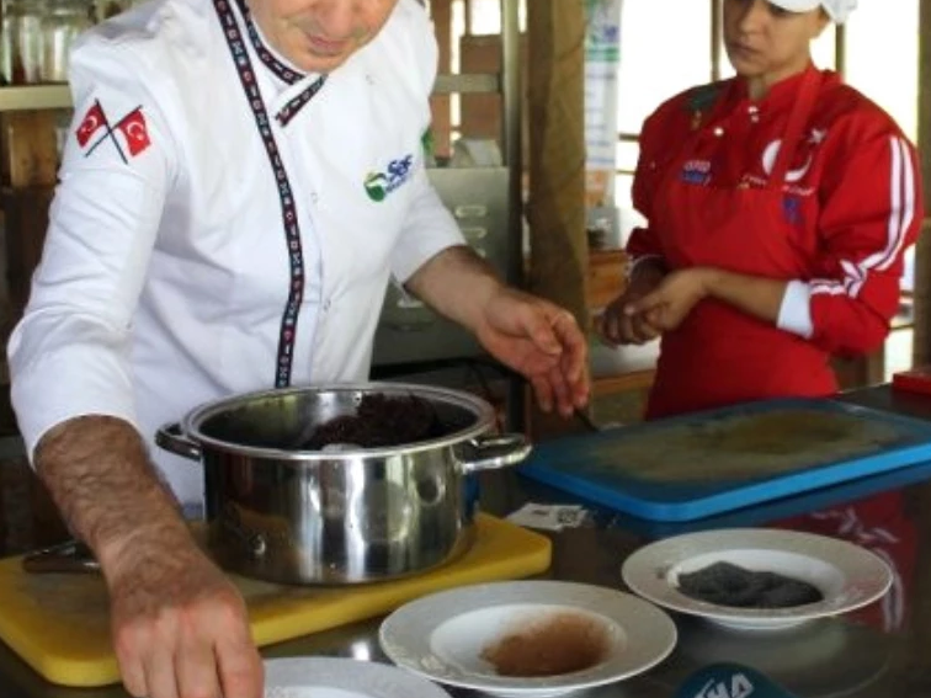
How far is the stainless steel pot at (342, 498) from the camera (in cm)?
130.1
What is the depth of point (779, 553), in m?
1.425
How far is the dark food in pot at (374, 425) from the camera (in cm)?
141.8
